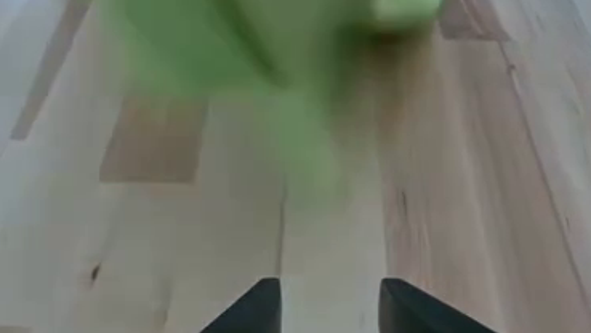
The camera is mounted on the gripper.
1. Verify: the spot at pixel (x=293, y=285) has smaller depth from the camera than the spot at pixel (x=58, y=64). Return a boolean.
True
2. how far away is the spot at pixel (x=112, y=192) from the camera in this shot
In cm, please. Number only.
23.8
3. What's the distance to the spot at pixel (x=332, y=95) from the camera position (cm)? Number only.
28.3
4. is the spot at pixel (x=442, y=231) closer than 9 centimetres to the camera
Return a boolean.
False
